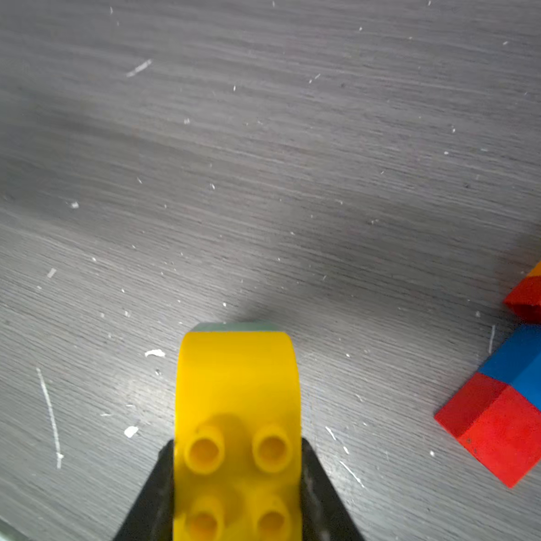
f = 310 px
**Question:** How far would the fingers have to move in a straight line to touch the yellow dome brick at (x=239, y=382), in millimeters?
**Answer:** Roughly 30mm.

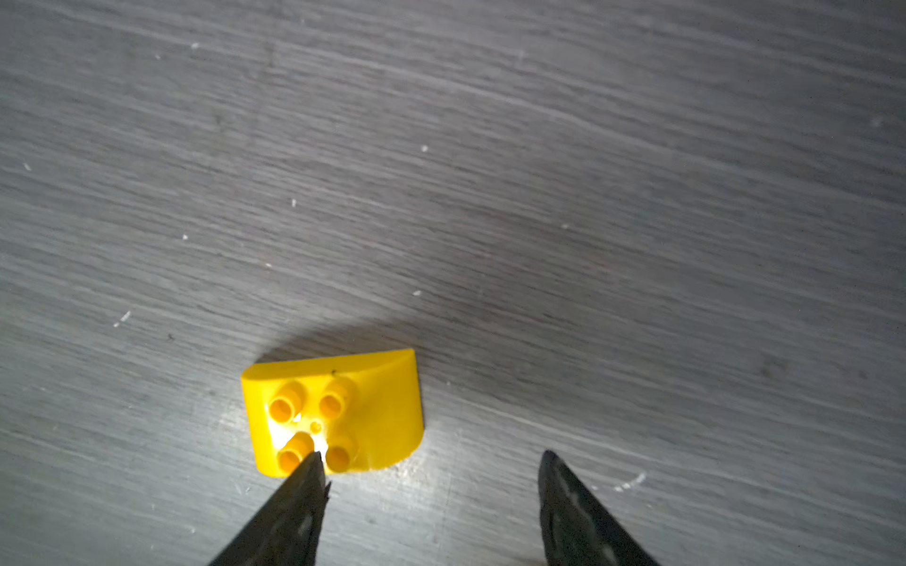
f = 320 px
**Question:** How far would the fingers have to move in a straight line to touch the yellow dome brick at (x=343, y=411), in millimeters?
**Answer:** Roughly 33mm.

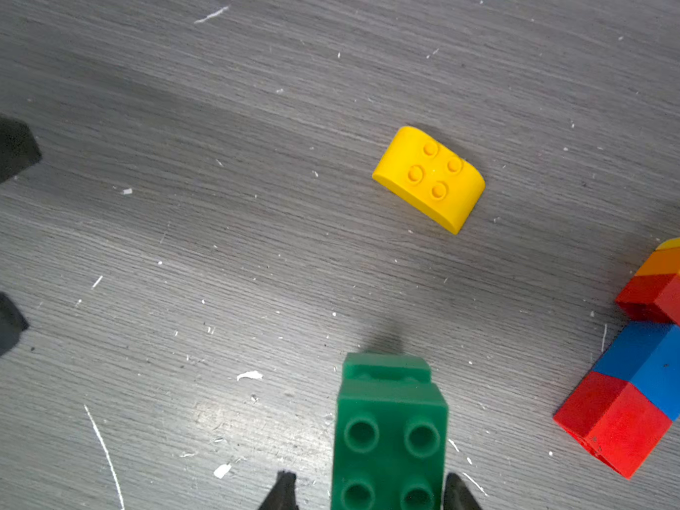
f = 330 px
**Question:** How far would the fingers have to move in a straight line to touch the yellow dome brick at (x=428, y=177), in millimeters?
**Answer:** Roughly 149mm.

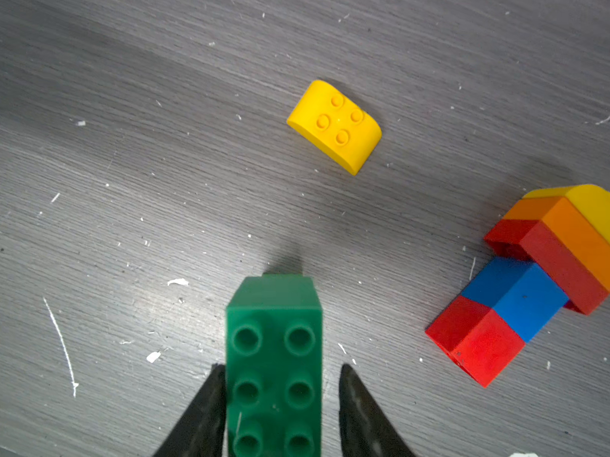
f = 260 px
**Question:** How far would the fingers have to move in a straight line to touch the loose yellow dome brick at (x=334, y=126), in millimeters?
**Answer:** Roughly 139mm.

